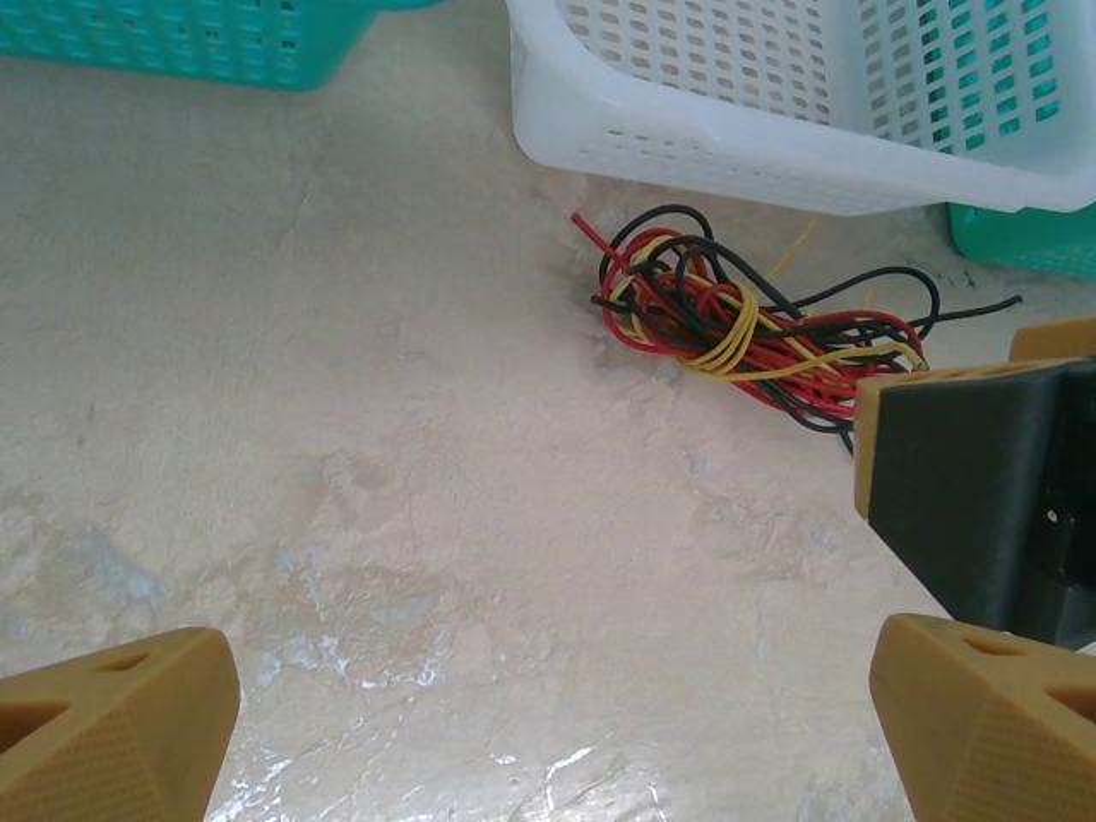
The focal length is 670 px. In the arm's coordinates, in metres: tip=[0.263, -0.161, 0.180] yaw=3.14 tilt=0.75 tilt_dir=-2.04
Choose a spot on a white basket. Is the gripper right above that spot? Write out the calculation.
White basket: at (839, 107)
Going straight down, the gripper lands at: (370, 582)
Error right in the picture ≈ 0.233 m
Error up in the picture ≈ 0.245 m
Picture right, in the arm's axes = (cos(yaw), sin(yaw)) = (cos(3.14), sin(3.14)) = (-1.000, 0.002)
Picture up, in the arm's axes = (-sin(yaw), cos(yaw)) = (-0.002, -1.000)
Move = error right × picture right + error up × picture up = 0.233 × (-1.000, 0.002) + 0.245 × (-0.002, -1.000) = (-0.233, -0.245) m
New position = tip + move = (0.263, -0.161) + (-0.233, -0.245) = (0.030, -0.406) m
Distance to move = √((-0.233)² + (-0.245)²) = 0.338 m
Lined up (within 0.02 m)? 0.338 ≥ 0.02, so no
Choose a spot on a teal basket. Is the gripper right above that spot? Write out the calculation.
Teal basket: at (279, 43)
Going straight down, the gripper lands at: (370, 582)
Error right in the picture ≈ -0.045 m
Error up in the picture ≈ 0.169 m
Picture right, in the arm's axes = (cos(yaw), sin(yaw)) = (cos(3.14), sin(3.14)) = (-1.000, 0.002)
Picture up, in the arm's axes = (-sin(yaw), cos(yaw)) = (-0.002, -1.000)
Move = error right × picture right + error up × picture up = -0.045 × (-1.000, 0.002) + 0.169 × (-0.002, -1.000) = (0.045, -0.169) m
New position = tip + move = (0.263, -0.161) + (0.045, -0.169) = (0.308, -0.330) m
Distance to move = √(0.045² + (-0.169)²) = 0.175 m
Lined up (within 0.02 m)? 0.175 ≥ 0.02, so no
